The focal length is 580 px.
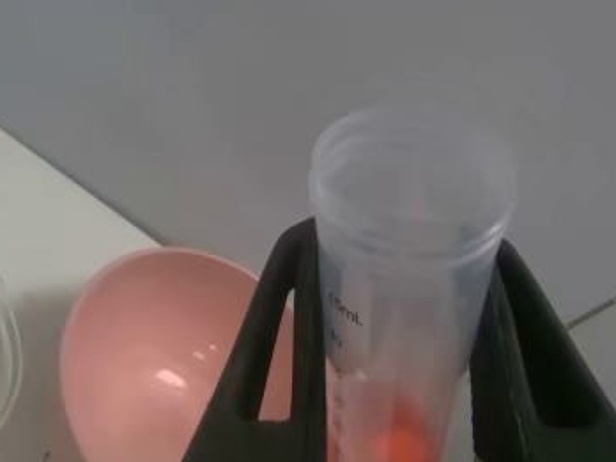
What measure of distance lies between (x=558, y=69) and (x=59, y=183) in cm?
29.4

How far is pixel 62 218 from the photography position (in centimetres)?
35.1

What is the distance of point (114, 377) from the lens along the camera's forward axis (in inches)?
11.22

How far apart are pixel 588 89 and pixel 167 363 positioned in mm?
262

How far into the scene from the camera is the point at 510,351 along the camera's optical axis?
9.0 centimetres

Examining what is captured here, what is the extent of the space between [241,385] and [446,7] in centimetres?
24.6

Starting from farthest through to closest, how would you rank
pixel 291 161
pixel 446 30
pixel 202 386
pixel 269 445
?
pixel 291 161 > pixel 202 386 > pixel 446 30 > pixel 269 445

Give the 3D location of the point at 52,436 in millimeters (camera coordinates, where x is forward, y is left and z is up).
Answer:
(269, 119, -96)

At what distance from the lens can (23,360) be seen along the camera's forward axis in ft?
0.933

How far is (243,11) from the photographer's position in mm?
298

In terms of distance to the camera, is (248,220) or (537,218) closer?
(537,218)

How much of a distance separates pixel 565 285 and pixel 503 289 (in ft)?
0.940

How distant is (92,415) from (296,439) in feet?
0.736

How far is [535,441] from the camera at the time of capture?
7.3 cm

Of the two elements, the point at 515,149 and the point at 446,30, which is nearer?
the point at 446,30

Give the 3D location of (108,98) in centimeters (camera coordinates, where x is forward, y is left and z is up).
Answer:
(33.7, 11.2, 7.5)

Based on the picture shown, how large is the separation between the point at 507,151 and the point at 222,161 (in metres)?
0.164

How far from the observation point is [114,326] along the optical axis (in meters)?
0.278

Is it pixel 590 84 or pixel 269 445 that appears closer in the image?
pixel 269 445

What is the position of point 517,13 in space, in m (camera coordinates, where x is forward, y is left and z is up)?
(0.275, -0.101, 0.104)

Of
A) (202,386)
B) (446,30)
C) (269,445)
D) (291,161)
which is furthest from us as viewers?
(291,161)

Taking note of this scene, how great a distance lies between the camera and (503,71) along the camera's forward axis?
0.956ft

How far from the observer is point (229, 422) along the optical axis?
79 millimetres
